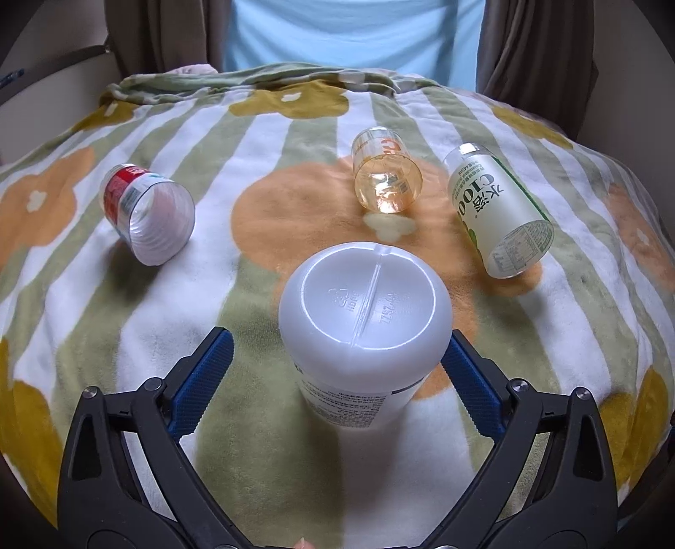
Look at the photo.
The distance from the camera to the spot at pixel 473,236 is 0.175 m.
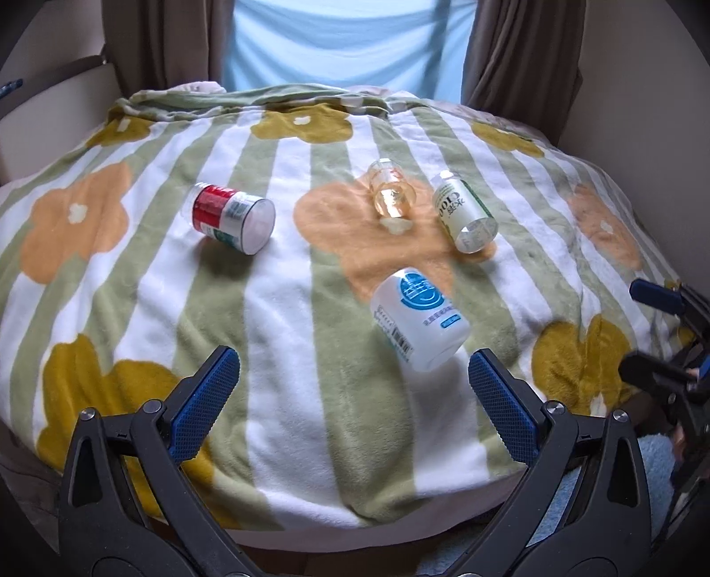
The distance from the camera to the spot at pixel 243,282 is 0.272 m.
